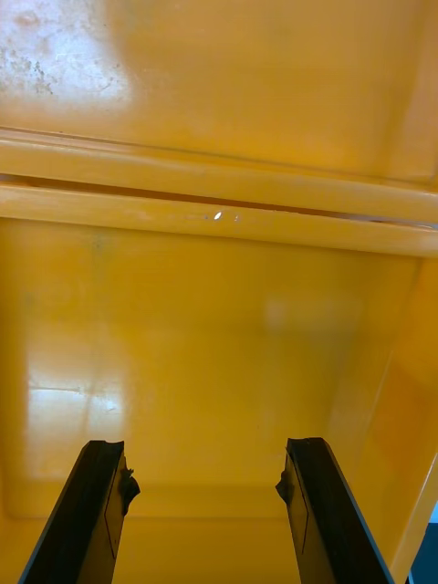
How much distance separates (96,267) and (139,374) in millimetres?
86

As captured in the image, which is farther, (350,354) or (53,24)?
(350,354)

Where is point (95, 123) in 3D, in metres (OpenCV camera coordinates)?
(-0.067, -0.093, 0.209)

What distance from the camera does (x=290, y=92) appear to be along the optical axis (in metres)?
0.211

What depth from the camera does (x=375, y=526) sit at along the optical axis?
292 mm

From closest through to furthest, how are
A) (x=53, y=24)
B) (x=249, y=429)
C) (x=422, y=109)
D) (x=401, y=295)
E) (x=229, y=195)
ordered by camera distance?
1. (x=229, y=195)
2. (x=53, y=24)
3. (x=422, y=109)
4. (x=401, y=295)
5. (x=249, y=429)

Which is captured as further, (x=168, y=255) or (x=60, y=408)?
(x=60, y=408)

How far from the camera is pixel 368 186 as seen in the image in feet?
0.560

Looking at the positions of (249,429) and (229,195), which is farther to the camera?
(249,429)

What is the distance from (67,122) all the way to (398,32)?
0.198 meters

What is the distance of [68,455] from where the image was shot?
0.941ft

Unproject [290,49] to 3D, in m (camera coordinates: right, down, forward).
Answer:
(0.046, -0.134, 0.203)

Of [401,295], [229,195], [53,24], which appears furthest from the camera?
[401,295]

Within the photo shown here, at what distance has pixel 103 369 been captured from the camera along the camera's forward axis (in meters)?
0.262

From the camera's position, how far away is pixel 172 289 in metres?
0.246

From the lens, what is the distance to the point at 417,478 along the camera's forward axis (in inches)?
9.89

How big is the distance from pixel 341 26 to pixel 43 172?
0.599 feet

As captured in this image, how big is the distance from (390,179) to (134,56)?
17.4 centimetres

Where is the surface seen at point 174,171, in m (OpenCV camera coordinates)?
(-0.016, -0.050, 0.161)

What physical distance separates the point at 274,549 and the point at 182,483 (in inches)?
3.98

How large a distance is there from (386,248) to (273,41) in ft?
0.434

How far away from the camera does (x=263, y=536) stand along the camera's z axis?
1.041ft

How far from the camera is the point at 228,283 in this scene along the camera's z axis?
247 millimetres
